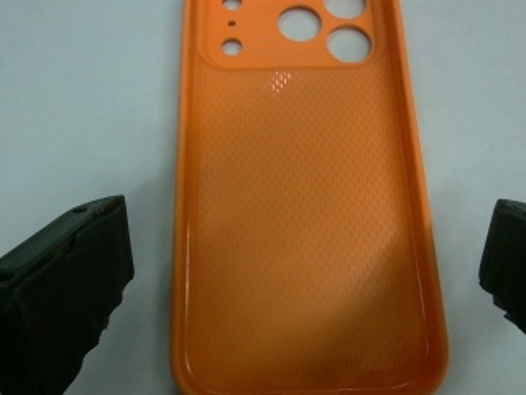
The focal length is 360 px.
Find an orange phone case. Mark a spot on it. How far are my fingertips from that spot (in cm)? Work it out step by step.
Where the fingertips would meet: at (305, 218), depth ≈ 11.2 cm
Orange phone case: at (308, 316), depth ≈ 10.5 cm
Ahead = object depth - fingertip depth = 10.5 - 11.2 = -0.7 cm
Right of the fingertips ≈ 0.0 cm
Down from the fingertips ≈ 2.9 cm
Distance = √(ahead² + right² + down²) = √((-0.7)² + 0.0² + 2.9²) = 3.0 cm
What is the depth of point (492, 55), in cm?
13.3
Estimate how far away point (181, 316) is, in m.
0.104
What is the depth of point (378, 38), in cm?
13.3
